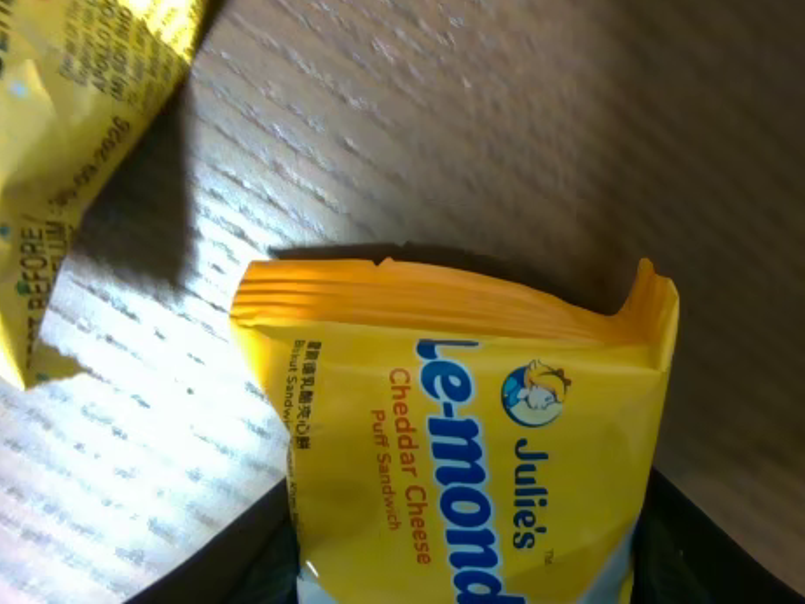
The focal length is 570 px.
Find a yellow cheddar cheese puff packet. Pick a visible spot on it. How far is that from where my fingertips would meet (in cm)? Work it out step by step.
Where the fingertips would meet: pixel (464, 491), depth: about 9.5 cm
Yellow cheddar cheese puff packet: pixel (465, 414), depth: about 6.9 cm
Ahead = object depth - fingertip depth = 6.9 - 9.5 = -2.6 cm
Right of the fingertips: about 0.0 cm
Down from the fingertips: about -1.9 cm
Distance = sqrt(ahead^2 + right^2 + down^2) = sqrt((-2.6)^2 + 0.0^2 + (-1.9)^2) = 3.2 cm
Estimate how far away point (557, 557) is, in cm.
7.3
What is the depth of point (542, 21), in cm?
8.1
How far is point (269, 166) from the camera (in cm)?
8.4
